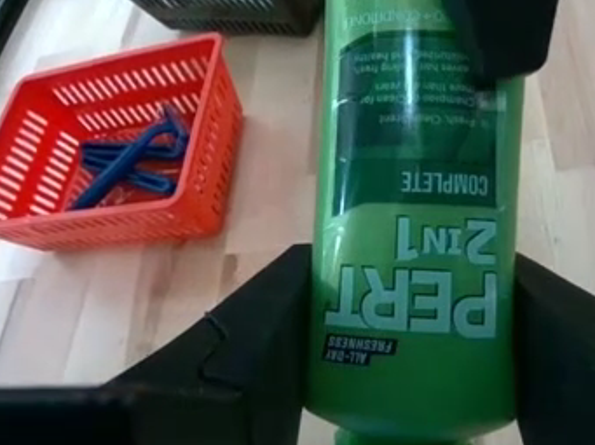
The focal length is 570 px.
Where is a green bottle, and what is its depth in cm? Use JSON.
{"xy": [410, 360], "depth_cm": 8.1}
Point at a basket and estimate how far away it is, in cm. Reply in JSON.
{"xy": [89, 100], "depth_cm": 36.7}
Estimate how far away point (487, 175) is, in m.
0.09
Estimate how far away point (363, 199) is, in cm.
8.6
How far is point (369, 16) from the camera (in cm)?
9.3
